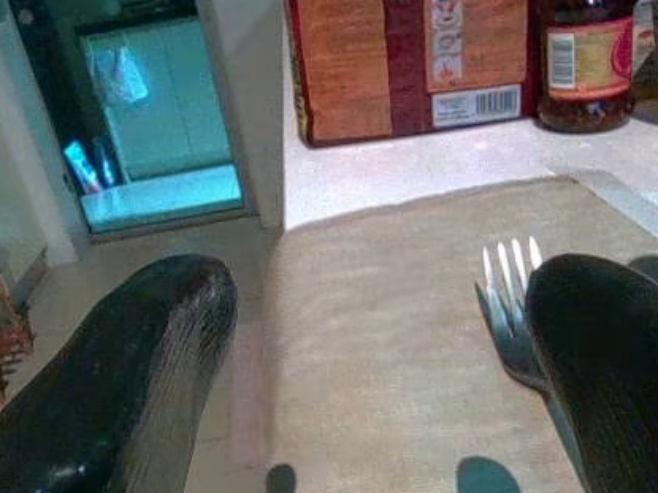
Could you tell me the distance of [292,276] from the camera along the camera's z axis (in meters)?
0.32

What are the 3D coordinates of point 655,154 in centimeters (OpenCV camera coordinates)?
(19.3, -5.4, 37.6)

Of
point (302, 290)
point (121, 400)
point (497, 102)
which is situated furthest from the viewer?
point (497, 102)

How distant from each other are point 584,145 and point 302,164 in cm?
19.1

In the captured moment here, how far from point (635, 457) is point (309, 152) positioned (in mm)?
425

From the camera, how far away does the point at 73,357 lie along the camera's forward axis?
71mm

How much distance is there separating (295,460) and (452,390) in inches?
2.26

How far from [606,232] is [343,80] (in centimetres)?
22.7

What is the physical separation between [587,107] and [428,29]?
0.12 meters

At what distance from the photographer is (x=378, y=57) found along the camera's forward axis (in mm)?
447

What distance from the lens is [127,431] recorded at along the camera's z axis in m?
0.06

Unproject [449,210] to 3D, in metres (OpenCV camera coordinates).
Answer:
(0.065, -0.020, 0.347)

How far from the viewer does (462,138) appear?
1.504ft

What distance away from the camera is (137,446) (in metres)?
0.07

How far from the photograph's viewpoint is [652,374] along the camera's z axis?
71 millimetres

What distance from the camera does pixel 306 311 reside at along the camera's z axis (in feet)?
0.93

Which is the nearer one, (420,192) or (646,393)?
(646,393)

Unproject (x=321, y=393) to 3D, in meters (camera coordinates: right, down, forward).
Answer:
(-0.003, 0.052, 0.232)

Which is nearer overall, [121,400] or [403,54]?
[121,400]

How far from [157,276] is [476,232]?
25.0 cm

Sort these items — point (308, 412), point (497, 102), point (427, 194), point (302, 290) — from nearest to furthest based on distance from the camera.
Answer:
point (308, 412) → point (302, 290) → point (427, 194) → point (497, 102)

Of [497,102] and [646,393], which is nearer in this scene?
[646,393]

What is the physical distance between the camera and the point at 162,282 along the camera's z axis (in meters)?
0.09
